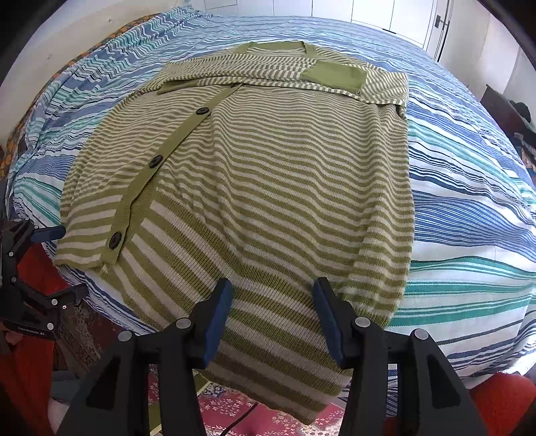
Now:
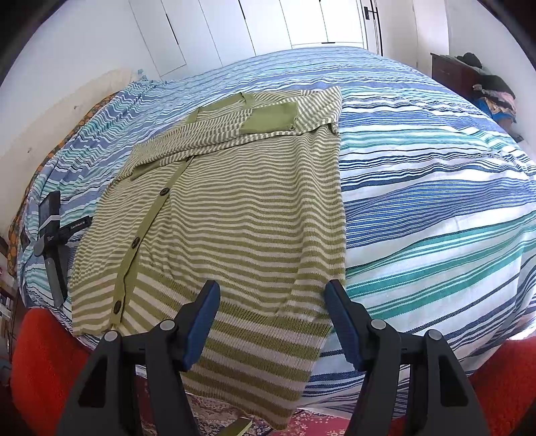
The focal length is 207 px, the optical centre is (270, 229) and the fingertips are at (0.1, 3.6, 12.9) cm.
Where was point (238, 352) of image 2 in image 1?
[284, 335]
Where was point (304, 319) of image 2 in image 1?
[363, 309]
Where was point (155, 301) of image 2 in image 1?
[172, 243]
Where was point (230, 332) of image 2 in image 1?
[277, 309]
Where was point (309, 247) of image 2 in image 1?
[376, 227]
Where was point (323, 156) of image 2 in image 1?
[392, 134]
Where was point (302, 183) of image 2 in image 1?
[375, 155]
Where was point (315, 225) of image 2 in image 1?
[385, 206]
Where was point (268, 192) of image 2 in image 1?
[335, 148]
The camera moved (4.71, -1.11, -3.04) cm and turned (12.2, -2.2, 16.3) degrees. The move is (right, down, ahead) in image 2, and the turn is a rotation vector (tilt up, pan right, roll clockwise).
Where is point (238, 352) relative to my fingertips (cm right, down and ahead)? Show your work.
Same point in image 1: (284, 335)
Lens distortion: too large to triangulate
Depth ≈ 11.3 cm
Right of the camera ≈ -2.1 cm
Down from the camera ≈ 7.7 cm
From the fingertips = (right, down, depth) - fingertips = (-2.1, 7.7, 11.3) - (0.1, 3.6, 12.9) = (-2.2, 4.1, -1.6) cm
Between the fingers? no
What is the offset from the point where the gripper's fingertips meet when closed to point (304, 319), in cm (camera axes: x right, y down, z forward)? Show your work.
Same point in image 1: (363, 309)
Lens distortion: too large to triangulate
Depth ≈ 11.1 cm
Right of the camera ≈ 2.0 cm
Down from the camera ≈ 5.2 cm
From the fingertips = (right, down, depth) - fingertips = (2.0, 5.2, 11.1) - (0.1, 3.6, 12.9) = (1.9, 1.6, -1.8) cm
Between the fingers? maybe
